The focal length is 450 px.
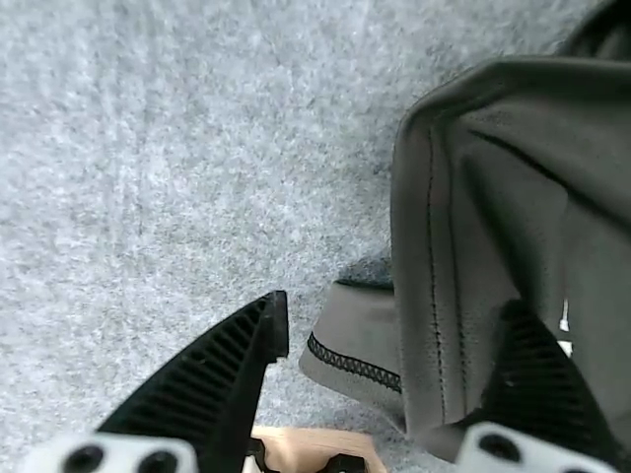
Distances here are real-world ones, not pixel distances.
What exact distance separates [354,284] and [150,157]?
85 millimetres

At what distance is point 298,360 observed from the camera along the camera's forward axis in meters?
0.189

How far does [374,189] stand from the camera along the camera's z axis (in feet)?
0.493

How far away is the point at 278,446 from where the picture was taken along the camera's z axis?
220 millimetres

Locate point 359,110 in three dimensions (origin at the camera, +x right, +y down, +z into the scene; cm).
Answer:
(1.7, -3.7, 13.7)

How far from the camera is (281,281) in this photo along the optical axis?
6.67 inches

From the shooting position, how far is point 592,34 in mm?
121

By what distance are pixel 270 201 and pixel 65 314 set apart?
0.098 meters

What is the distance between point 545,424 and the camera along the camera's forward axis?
0.079m

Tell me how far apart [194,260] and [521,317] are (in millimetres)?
108

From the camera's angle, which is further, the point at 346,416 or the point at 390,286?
the point at 346,416

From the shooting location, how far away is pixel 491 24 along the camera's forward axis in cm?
12.4

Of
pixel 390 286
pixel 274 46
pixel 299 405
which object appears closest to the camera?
pixel 274 46

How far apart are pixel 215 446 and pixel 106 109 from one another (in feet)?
0.342

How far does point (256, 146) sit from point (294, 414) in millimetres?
128

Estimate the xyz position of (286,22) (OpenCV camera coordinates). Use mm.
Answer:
(-5, -58, 124)

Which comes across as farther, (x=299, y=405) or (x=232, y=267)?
(x=299, y=405)

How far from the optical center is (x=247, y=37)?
0.415 ft

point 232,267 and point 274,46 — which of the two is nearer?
point 274,46

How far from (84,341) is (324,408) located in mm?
108

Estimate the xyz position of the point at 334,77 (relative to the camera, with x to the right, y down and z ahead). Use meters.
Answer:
(0.009, -0.046, 0.132)

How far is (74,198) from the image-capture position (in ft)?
0.500

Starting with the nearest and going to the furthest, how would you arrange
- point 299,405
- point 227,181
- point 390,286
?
1. point 227,181
2. point 390,286
3. point 299,405
